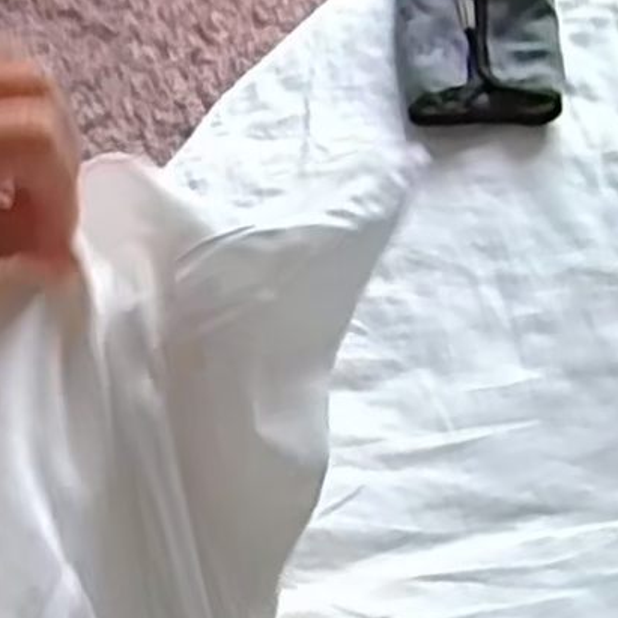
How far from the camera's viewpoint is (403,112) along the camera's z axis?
2.541ft

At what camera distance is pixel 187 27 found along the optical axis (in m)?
1.41

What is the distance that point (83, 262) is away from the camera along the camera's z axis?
0.34m

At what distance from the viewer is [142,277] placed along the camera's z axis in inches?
13.19

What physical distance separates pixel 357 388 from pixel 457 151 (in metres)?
0.19

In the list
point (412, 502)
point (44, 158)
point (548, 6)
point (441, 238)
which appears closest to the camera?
point (44, 158)

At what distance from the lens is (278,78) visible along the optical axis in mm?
793

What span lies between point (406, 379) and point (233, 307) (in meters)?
0.36

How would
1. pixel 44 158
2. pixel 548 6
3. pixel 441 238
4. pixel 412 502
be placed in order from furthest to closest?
pixel 548 6, pixel 441 238, pixel 412 502, pixel 44 158

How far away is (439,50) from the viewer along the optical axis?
0.78m

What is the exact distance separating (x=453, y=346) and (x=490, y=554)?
129 millimetres

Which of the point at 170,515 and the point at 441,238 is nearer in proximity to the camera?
the point at 170,515

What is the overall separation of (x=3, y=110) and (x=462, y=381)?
424 mm

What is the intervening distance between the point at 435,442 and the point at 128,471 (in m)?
0.37

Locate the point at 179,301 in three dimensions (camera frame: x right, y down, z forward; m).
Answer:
(-0.038, -0.002, 0.327)

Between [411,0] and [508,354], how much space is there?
0.28 meters

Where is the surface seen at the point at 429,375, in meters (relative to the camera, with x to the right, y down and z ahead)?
(0.072, 0.040, 0.682)

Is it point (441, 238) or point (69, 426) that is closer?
point (69, 426)

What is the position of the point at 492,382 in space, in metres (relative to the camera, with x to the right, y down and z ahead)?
(0.110, 0.044, 0.680)

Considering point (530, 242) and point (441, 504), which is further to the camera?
point (530, 242)

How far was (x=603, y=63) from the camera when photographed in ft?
2.64

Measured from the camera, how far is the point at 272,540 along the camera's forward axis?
349 millimetres

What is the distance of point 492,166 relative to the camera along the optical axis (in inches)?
29.64
